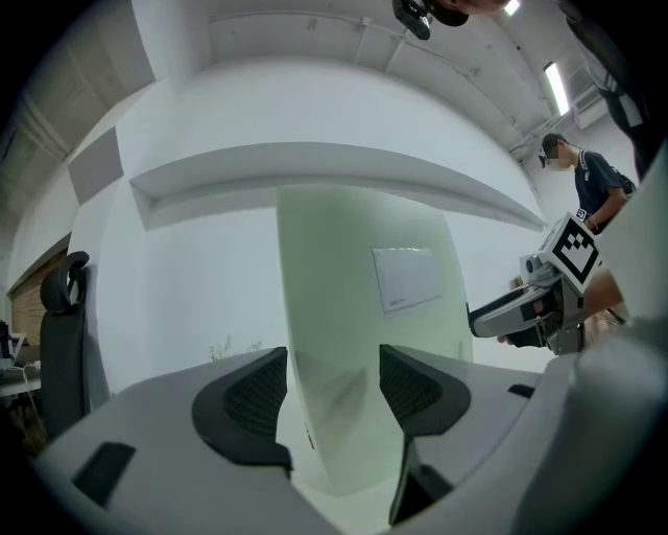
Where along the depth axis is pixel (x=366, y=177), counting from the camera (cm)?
64.8 centimeters.
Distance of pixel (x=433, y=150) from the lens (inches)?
23.0 inches.
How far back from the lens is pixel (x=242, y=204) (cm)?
50.7 centimeters.
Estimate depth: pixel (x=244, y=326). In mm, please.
428 millimeters.
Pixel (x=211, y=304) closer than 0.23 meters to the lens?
No.
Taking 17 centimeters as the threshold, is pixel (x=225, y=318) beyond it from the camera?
Yes.
